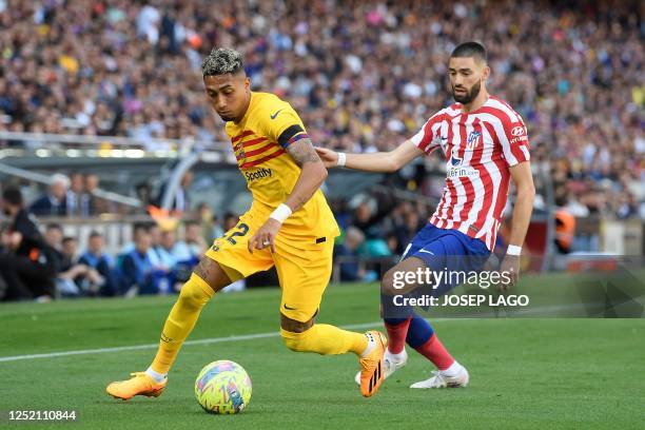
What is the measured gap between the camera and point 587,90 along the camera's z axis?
130 feet

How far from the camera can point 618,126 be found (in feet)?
126

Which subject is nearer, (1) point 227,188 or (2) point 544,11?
(1) point 227,188

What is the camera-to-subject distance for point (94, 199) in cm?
1966

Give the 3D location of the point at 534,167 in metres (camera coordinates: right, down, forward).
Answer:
(4.37, -0.99, 26.38)

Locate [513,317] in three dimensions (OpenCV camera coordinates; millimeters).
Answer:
(2282, 1226, 15281)

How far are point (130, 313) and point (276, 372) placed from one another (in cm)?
633

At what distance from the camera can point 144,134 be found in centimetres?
2264

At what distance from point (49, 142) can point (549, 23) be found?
2523cm

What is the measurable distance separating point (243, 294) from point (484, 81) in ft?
37.6

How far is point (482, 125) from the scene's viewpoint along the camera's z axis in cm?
843

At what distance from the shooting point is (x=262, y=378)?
9.41 m

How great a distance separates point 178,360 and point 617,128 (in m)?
29.6

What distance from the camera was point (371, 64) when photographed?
32.2 metres

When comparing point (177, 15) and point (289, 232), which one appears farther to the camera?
point (177, 15)

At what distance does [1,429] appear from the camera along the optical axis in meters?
6.70

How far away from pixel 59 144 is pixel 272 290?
13.4 feet

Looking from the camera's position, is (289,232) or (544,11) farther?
(544,11)

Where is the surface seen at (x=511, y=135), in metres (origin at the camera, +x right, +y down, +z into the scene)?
(1.23, -0.52, 8.34)

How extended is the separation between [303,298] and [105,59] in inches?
658

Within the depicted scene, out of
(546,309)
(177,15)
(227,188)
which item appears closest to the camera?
(546,309)

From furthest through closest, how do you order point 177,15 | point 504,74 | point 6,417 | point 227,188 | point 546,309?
point 504,74, point 177,15, point 227,188, point 546,309, point 6,417

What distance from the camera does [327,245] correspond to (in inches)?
320
